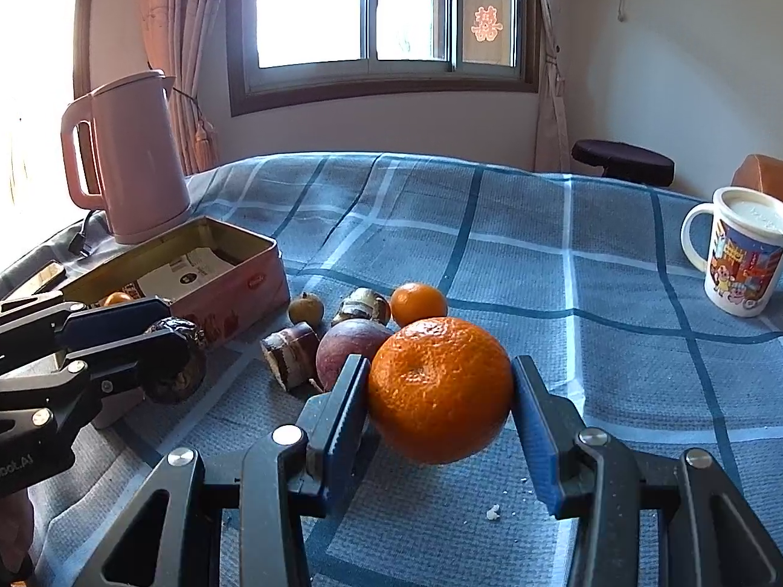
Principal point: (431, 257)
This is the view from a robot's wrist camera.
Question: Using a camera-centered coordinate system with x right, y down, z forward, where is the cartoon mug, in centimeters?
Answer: (26.5, 1.1, 23.6)

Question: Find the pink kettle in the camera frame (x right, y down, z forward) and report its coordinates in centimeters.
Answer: (-38.4, -8.6, 38.8)

